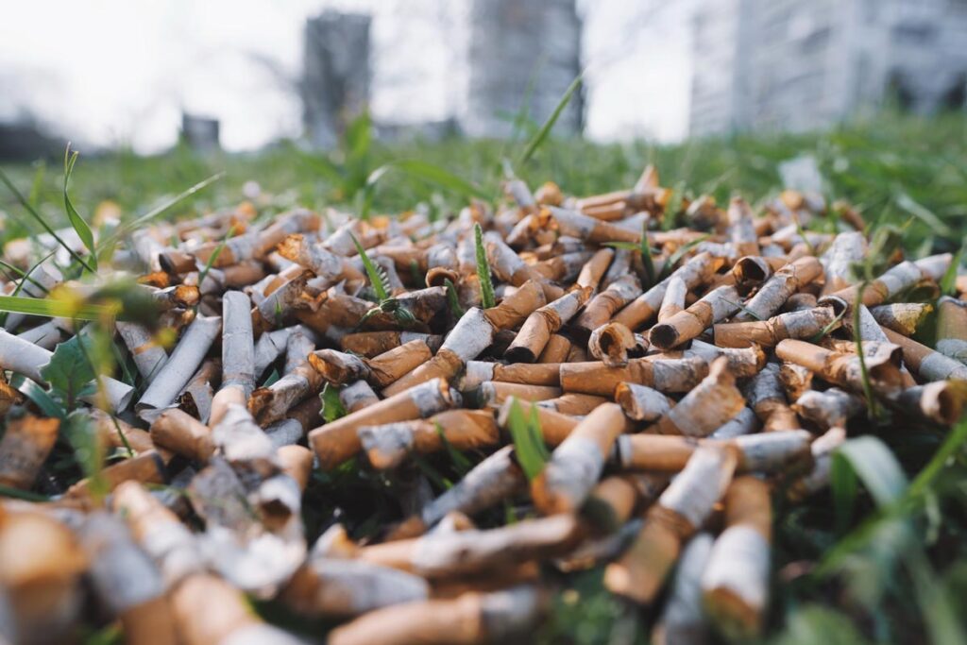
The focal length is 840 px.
**Need to know how long the cigarette butt at pixel (478, 548) is before moving on.**
33 mm

**Do you know how wide the cigarette butt at pixel (478, 548) is?**
6 mm

**Determine the physical width of the stained cigarette paper at pixel (670, 525).**
8 mm

**The cigarette butt at pixel (478, 548) from the grass blade at pixel (74, 212), distance?**
129 mm

